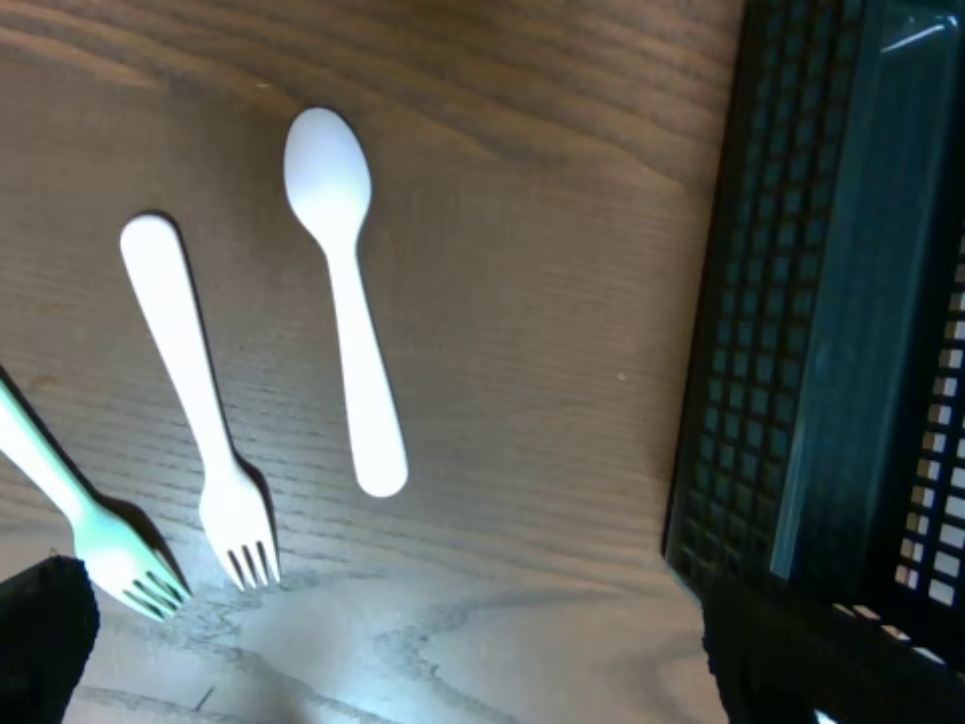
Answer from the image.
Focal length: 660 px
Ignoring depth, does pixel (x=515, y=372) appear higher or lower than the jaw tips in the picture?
Pixel (x=515, y=372) is higher in the picture.
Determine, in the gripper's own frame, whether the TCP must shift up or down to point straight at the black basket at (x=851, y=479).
Move the gripper down.
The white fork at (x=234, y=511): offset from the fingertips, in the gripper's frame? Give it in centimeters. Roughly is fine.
Go 6 centimeters to the left, 10 centimeters down and 15 centimeters forward.
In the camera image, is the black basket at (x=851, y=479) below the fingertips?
No.
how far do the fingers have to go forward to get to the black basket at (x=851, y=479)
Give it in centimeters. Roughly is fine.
Roughly 18 centimeters.
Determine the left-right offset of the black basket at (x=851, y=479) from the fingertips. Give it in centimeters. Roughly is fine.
My estimate is 22 centimeters to the right.
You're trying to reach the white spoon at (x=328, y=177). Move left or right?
Hmm, left.
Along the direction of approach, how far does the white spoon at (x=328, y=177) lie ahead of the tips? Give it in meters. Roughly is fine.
About 0.20 meters, forward only.
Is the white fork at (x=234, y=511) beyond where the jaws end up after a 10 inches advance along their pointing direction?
no
